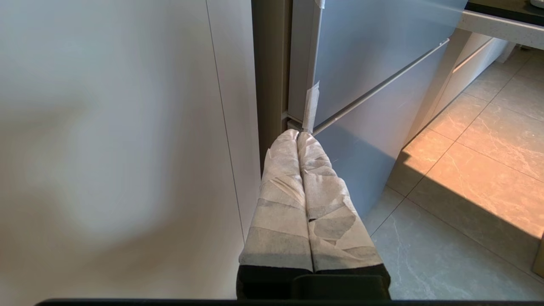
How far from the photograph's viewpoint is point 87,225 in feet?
1.145

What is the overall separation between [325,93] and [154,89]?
0.253 m

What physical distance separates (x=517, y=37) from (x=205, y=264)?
0.943m

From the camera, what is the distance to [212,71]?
14.11 inches

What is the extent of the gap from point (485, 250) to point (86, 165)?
56.38 inches

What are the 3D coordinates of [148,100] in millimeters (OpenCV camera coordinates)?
(-136, -62, 319)

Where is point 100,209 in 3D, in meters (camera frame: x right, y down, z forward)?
(-0.208, 0.067, 0.350)

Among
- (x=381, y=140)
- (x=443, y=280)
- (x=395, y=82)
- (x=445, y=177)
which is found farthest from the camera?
(x=445, y=177)

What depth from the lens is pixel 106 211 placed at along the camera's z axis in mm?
356

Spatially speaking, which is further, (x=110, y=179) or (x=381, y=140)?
(x=381, y=140)

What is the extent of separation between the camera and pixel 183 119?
367mm

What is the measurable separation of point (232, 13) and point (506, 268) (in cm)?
138.8

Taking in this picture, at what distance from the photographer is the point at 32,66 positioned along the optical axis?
0.231 meters

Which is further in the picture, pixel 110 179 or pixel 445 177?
pixel 445 177

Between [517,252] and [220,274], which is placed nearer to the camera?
[220,274]

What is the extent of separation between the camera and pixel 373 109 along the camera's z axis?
620 millimetres

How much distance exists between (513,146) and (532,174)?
0.683 feet

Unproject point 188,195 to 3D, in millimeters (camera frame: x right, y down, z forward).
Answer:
(-129, 65, 455)

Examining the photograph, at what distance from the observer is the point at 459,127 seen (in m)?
1.667

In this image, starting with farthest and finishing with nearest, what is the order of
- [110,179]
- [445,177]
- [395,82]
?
[445,177] → [395,82] → [110,179]

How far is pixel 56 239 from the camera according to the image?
329mm

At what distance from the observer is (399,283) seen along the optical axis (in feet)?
3.476

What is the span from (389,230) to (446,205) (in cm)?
33.5
